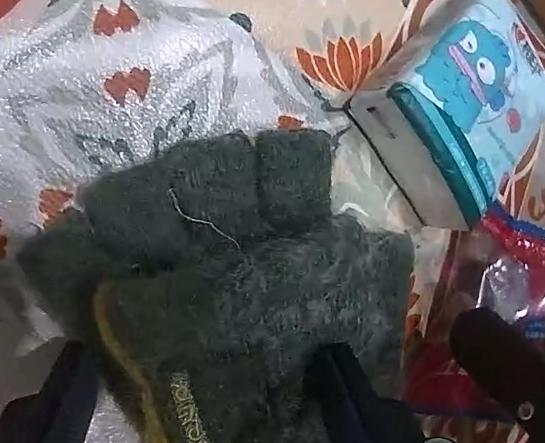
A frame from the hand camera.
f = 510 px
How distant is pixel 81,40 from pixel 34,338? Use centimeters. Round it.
about 8 centimeters
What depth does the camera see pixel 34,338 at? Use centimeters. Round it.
about 11 centimeters
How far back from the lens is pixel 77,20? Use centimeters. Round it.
about 12 centimeters
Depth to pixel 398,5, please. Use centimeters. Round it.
about 16 centimeters
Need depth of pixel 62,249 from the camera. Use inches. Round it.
about 4 inches
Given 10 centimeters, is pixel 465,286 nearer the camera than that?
no
